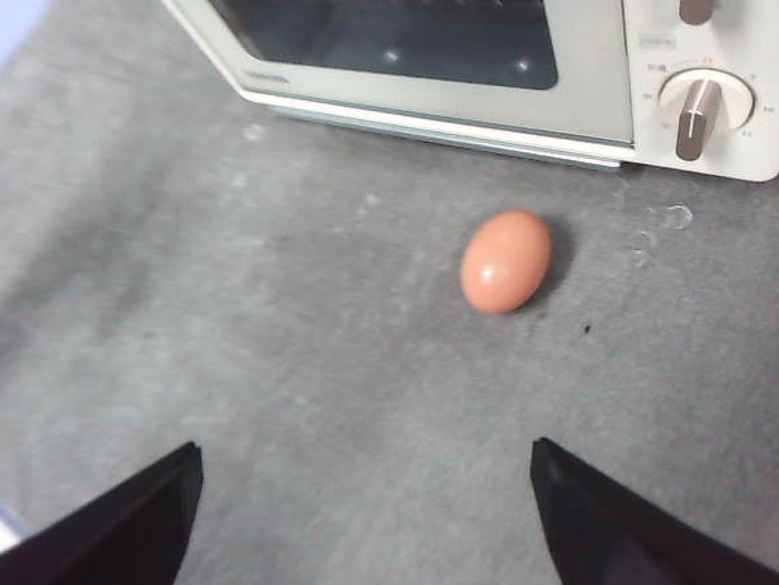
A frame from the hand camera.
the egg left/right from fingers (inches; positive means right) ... 2.9
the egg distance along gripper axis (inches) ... 7.7
